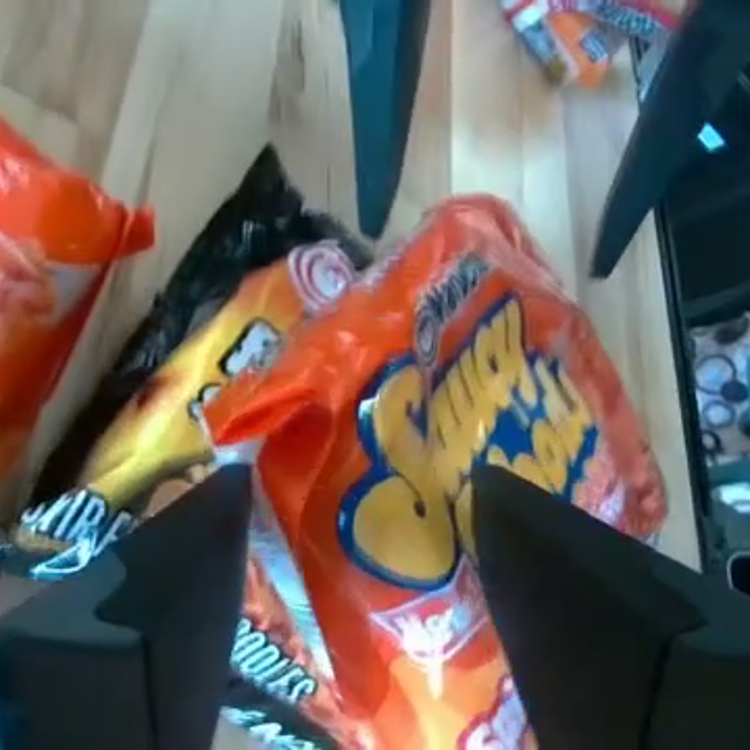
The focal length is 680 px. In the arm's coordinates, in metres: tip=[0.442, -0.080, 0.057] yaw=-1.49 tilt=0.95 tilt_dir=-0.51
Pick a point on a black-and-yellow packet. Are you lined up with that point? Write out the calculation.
Black-and-yellow packet: at (184, 407)
Where the gripper would land if lowered straight down: (366, 499)
Offset right in the picture ≈ -0.023 m
Offset up in the picture ≈ 0.018 m
Picture right, in the arm's axes = (cos(yaw), sin(yaw)) = (cos(-1.49), sin(-1.49)) = (0.081, -0.997)
Picture up, in the arm's axes = (-sin(yaw), cos(yaw)) = (0.997, 0.081)
Move = offset right · picture right + offset up · picture up = -0.023 · (0.081, -0.997) + 0.018 · (0.997, 0.081) = (0.016, 0.024) m
Goal = tip + move = (0.442, -0.080) + (0.016, 0.024) = (0.458, -0.056) m
Length of the move = √(0.016² + 0.024²) = 0.029 m
Lined up (within 0.02 m)? 0.029 ≥ 0.02, so no
